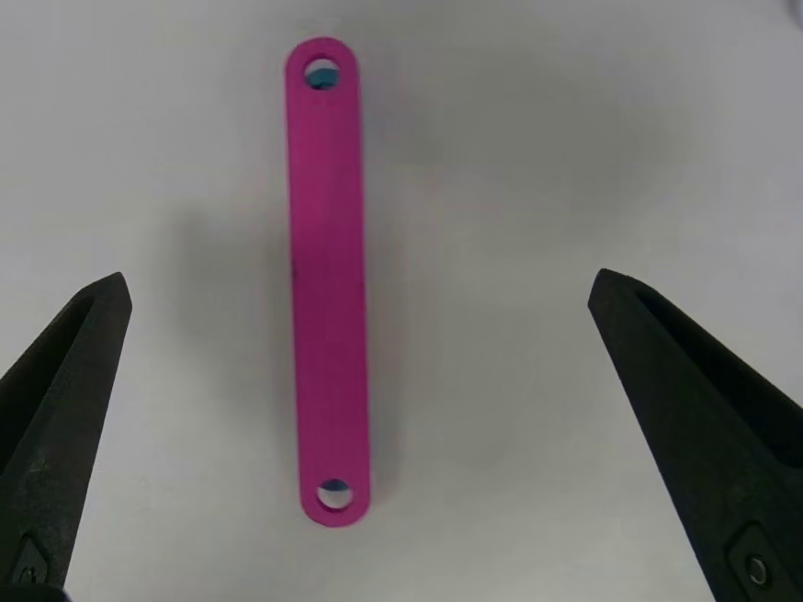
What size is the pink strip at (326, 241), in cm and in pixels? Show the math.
Actual size ≈ 13.1 cm
Edges: (321, 38), (335, 525)
Size in pixels = √((335 − 321)² + (525 − 38)²) = 487 px
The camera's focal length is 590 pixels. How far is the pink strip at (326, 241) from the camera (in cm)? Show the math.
Distance from the camera = focal length × actual size ÷ size in pixels = 590 × 13.1 ÷ 487 = 15.9 cm
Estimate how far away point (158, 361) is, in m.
0.18
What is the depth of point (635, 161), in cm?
16.7
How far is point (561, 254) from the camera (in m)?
0.17
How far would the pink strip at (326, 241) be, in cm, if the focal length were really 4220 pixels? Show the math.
Distance from the camera = focal length × actual size ÷ size in pixels = 4220 × 13.1 ÷ 487 = 113.5 cm
